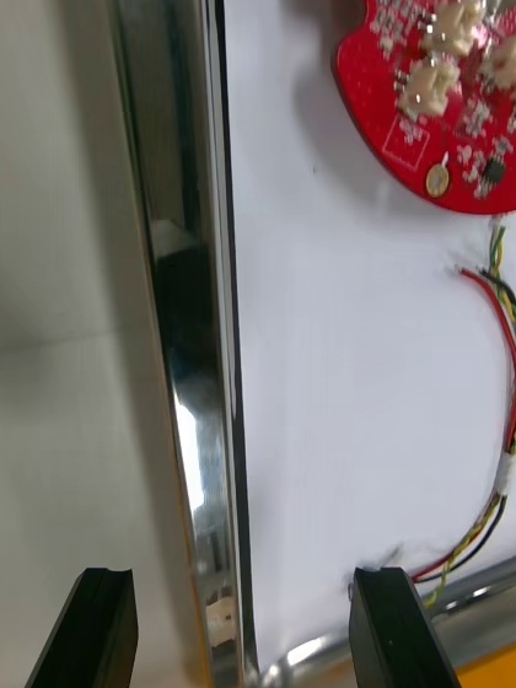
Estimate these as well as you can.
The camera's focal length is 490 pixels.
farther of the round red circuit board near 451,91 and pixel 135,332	pixel 135,332
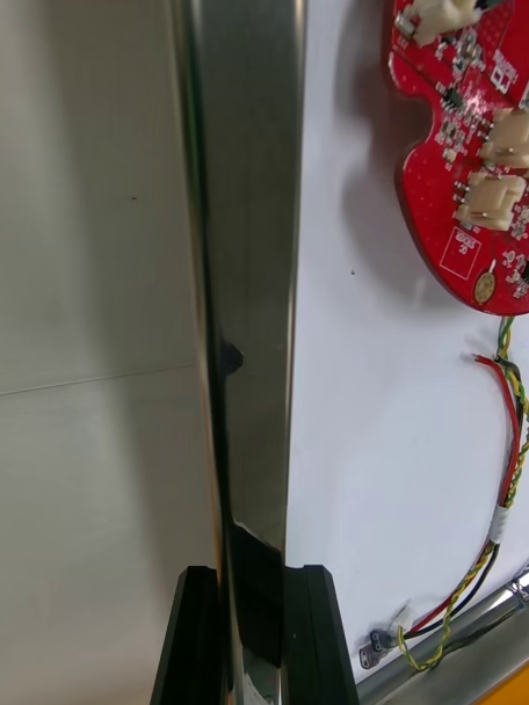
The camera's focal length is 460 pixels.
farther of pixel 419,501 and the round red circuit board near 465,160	pixel 419,501
